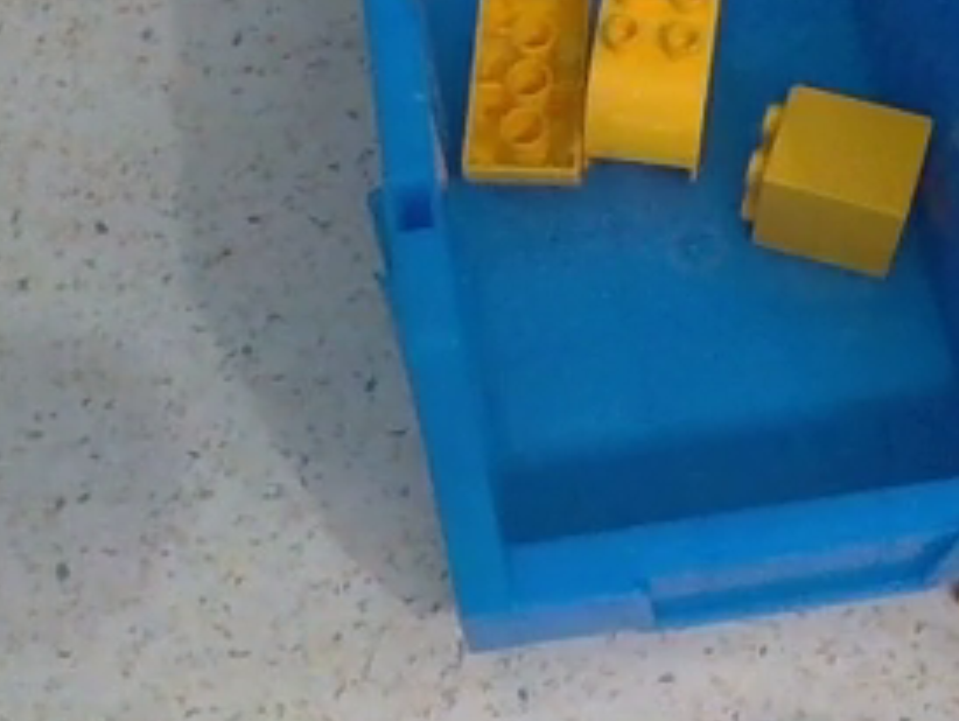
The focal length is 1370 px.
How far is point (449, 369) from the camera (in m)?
0.26
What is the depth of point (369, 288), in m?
0.39
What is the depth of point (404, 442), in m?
0.37
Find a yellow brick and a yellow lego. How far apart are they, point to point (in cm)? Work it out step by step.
Yellow brick: pixel (656, 12), depth ≈ 36.4 cm
Yellow lego: pixel (834, 166), depth ≈ 35.6 cm
Difference in the image plane ≈ 6.4 cm
Depth difference = 36.4 - 35.6 = 0.8 cm
Total distance = √(difference in the image plane² + depth difference²) = √(6.4² + 0.8²) = 6.4 cm
